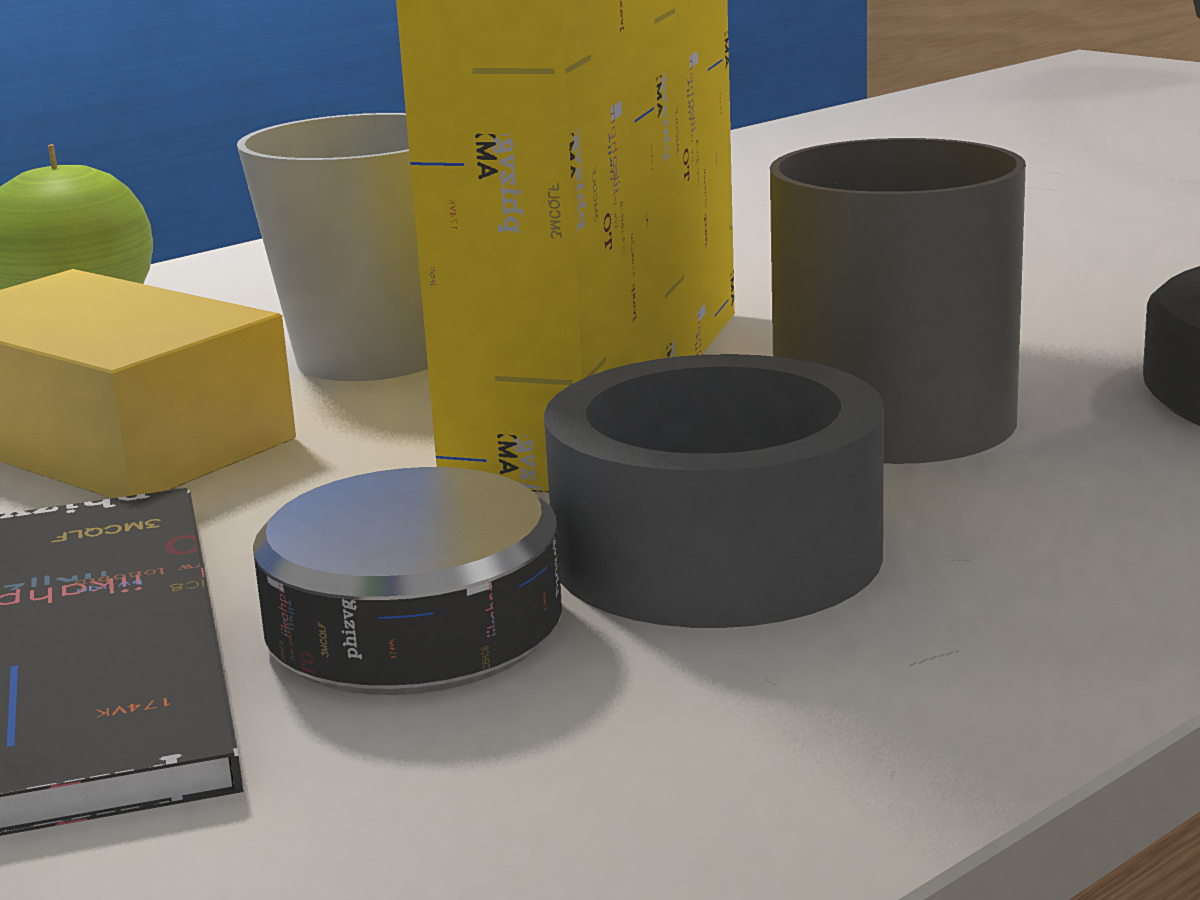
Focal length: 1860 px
Please work out how wide the mug at [906, 282] is. Report lengths in millimetres. No need to be exact.
84 mm
How about the roll of tape at [719, 506], does it exceed 40 mm across?
yes
The roll of tape at [719, 506] and the cup at [341, 242]: which one is nearer to the camera?
the roll of tape
Using depth, how far is the cup at [341, 242] from the roll of tape at [719, 506] (millimetres)? No need to be exact.
261 mm
From this vantage point, how far off is the mug at [906, 282] (millimetres)? No need to be exact.
610 mm
